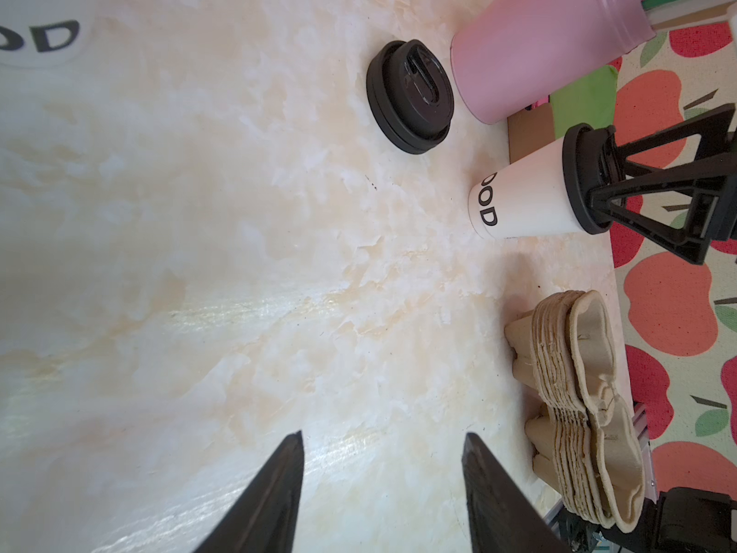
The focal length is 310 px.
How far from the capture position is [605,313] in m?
0.329

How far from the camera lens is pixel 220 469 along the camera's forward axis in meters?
0.176

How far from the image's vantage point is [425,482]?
0.850 ft

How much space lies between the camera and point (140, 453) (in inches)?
6.19

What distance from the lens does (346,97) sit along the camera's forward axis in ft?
0.815

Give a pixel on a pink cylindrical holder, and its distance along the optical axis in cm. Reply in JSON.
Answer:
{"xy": [535, 51], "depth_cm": 27.6}

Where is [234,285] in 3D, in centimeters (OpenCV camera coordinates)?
(-7.9, 0.5, 18.8)

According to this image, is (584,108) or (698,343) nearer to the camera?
(584,108)

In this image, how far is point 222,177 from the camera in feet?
0.622

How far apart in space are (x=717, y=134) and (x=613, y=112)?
0.359m

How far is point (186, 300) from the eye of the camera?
17.4cm

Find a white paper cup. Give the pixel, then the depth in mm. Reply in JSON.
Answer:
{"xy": [526, 201], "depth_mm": 277}

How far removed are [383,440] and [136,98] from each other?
10.04 inches

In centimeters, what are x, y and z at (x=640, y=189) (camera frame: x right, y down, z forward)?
(19.6, -5.9, 21.2)

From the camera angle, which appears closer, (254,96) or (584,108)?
(254,96)

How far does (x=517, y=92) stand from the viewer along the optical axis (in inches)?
12.38

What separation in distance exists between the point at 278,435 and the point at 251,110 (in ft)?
0.634

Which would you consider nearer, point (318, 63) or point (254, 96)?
point (254, 96)

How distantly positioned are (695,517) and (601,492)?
169 millimetres
